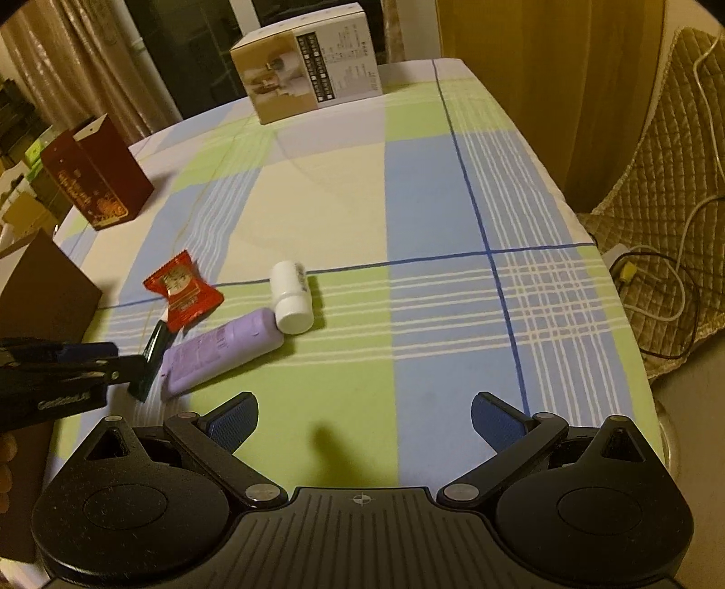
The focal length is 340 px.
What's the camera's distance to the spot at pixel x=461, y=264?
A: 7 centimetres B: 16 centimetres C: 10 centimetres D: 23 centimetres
D
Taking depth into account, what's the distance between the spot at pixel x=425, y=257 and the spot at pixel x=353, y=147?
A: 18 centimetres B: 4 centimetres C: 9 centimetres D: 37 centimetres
A
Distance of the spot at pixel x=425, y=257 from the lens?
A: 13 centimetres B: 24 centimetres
B
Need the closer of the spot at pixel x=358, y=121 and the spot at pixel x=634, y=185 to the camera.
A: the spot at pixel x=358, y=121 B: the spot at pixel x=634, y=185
A
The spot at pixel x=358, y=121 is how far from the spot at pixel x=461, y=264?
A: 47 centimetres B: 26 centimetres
B
